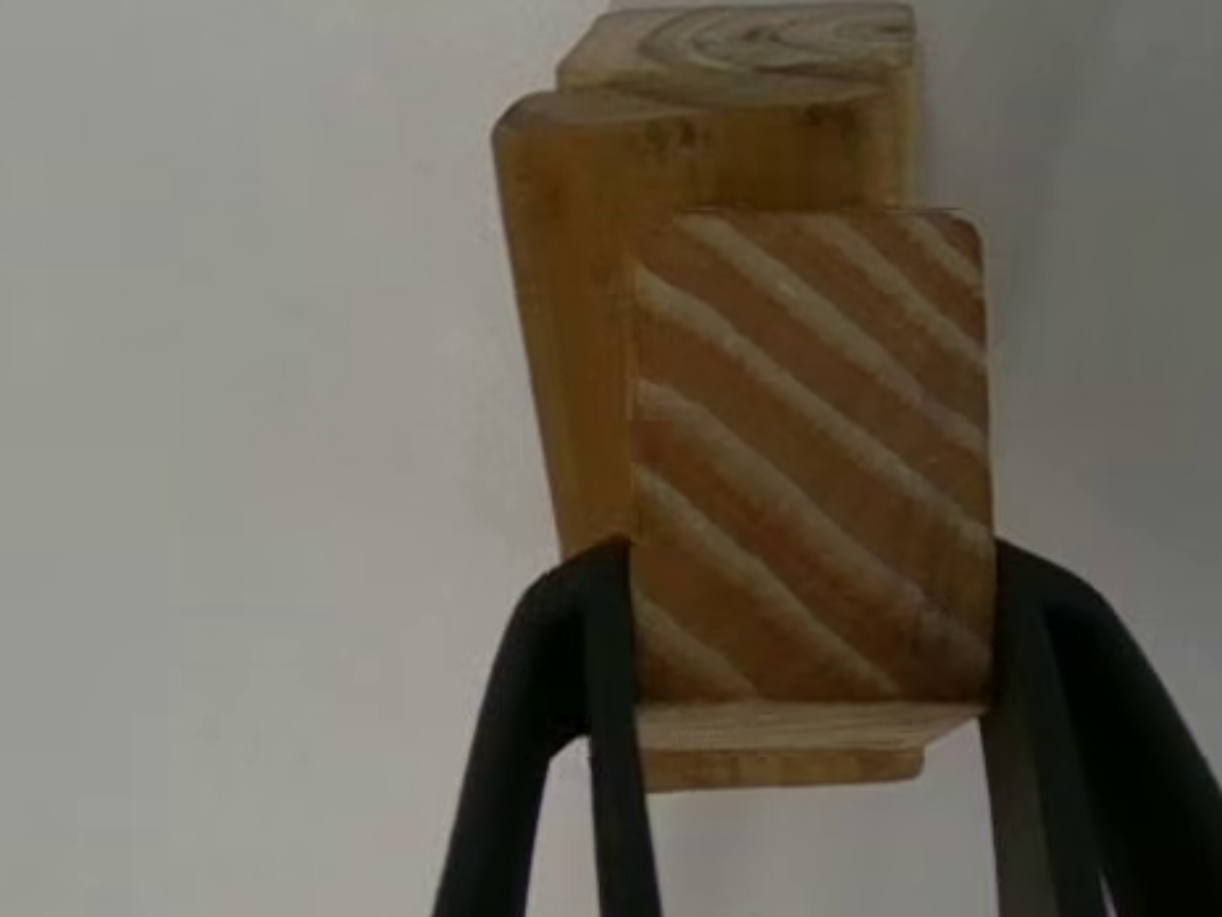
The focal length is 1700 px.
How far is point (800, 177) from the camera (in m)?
0.115
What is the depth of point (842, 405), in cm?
11.0
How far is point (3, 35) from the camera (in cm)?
16.8
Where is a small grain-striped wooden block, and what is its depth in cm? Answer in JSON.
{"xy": [808, 340], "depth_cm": 11.0}
